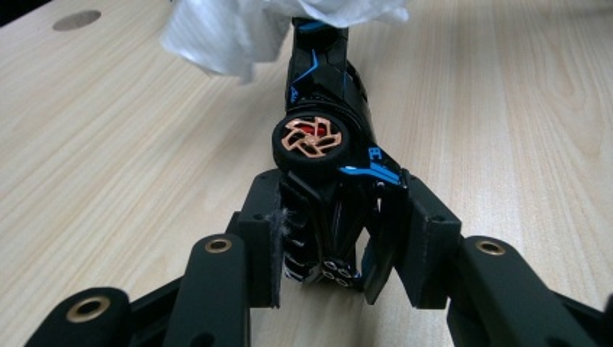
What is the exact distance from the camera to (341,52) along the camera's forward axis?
0.126m

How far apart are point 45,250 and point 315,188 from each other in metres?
0.154

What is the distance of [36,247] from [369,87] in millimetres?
208

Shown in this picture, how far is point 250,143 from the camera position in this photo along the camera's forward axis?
0.616 feet

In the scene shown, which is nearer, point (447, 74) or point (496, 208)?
point (496, 208)

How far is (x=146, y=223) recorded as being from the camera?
0.516 feet

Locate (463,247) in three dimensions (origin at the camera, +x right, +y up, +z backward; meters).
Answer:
(0.033, -0.016, -0.066)

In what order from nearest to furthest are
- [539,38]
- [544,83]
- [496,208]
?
[496,208] < [544,83] < [539,38]

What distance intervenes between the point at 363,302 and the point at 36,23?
1.455 feet

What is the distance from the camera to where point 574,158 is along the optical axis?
15.9cm

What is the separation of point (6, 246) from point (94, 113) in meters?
0.104

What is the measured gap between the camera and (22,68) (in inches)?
10.93

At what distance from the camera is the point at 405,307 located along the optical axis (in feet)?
0.398

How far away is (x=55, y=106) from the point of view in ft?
0.764

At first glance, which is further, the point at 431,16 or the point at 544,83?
the point at 431,16

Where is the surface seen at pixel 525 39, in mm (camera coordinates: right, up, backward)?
(164, 100, -233)

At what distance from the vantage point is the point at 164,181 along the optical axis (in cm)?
17.5

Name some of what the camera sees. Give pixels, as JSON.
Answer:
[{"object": "black toy car", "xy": [328, 109]}]
